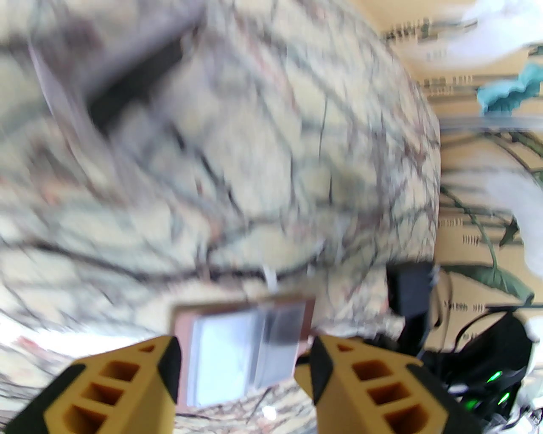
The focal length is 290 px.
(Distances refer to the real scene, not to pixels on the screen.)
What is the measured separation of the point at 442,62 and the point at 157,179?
64.5 cm

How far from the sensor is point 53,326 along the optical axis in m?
0.14

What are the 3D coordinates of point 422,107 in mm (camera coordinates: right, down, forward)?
(425, -243, 548)

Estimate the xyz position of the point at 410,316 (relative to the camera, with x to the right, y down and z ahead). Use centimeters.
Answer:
(13.3, 8.7, 18.6)

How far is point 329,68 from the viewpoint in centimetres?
30.3

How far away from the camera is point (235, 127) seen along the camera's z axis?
8.87 inches

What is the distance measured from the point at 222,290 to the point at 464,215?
0.75 meters

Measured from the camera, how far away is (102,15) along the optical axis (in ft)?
0.48

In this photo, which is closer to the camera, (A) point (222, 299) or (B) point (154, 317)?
(B) point (154, 317)

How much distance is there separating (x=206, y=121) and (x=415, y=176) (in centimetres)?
47.0

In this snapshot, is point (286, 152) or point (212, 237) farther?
point (286, 152)

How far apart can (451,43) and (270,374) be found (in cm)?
66.0

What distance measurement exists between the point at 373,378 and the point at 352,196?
0.959 ft

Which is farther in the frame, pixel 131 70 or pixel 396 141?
pixel 396 141

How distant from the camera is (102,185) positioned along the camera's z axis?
0.541ft

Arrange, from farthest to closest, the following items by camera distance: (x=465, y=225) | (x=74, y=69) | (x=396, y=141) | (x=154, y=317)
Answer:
(x=465, y=225) → (x=396, y=141) → (x=154, y=317) → (x=74, y=69)

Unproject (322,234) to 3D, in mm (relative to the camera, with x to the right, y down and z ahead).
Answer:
(83, 29, 302)

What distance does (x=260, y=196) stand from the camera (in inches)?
9.65

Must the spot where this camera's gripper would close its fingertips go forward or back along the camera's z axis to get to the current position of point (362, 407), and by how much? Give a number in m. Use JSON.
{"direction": "back", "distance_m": 0.045}

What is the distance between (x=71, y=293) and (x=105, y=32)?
0.18 m

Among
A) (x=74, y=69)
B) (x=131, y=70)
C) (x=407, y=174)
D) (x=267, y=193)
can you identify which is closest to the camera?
(x=74, y=69)

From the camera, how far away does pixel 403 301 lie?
7.35 inches

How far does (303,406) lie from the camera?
1.033 ft

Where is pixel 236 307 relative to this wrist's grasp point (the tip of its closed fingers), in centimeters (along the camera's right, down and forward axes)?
(-0.3, 4.0, 14.4)

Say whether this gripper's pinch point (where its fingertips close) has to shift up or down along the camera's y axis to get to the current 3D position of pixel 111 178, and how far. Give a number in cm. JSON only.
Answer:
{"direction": "up", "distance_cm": 6.5}

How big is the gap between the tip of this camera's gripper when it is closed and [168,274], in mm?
117

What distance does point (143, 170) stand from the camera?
0.18 meters
